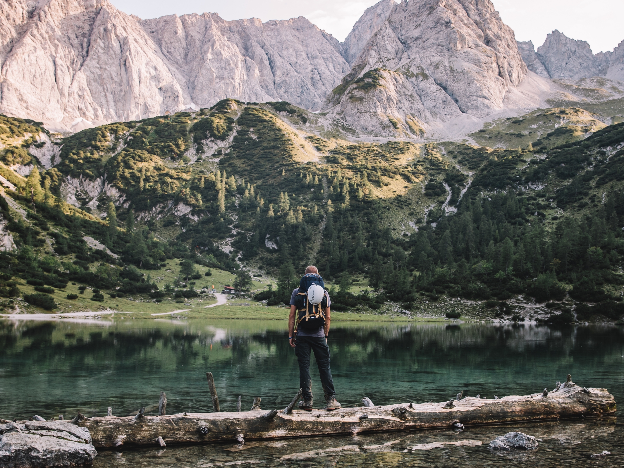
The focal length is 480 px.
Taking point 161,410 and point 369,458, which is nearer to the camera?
point 369,458

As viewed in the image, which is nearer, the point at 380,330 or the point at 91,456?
the point at 91,456

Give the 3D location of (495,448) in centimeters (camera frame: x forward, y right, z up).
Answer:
(1271, 501, -584)

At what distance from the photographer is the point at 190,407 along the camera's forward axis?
18975 millimetres

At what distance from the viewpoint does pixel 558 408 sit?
16454 millimetres

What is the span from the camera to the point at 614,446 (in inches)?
505

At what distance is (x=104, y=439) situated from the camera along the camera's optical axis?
41.1 feet

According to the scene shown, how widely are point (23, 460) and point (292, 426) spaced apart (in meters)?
6.55

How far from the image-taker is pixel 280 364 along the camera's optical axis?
33.3m

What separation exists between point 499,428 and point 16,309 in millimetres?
78013

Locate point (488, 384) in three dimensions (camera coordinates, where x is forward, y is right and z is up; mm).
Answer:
(25870, 9778, -8347)

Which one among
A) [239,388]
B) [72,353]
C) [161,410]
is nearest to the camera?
[161,410]

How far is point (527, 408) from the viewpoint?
52.9 feet

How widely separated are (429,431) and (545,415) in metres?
4.66

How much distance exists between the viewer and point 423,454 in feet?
40.0

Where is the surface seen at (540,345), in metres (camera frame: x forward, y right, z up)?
(49.40, 24.31, -11.80)

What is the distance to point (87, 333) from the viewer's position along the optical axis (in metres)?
52.5

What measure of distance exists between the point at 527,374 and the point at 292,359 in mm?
16577

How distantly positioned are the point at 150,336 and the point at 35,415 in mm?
39704

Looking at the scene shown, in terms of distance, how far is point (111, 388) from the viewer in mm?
23063

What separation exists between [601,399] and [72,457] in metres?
17.3

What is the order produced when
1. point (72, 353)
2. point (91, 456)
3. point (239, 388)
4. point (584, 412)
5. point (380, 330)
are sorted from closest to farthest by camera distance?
point (91, 456) < point (584, 412) < point (239, 388) < point (72, 353) < point (380, 330)

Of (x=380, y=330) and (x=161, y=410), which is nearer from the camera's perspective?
(x=161, y=410)
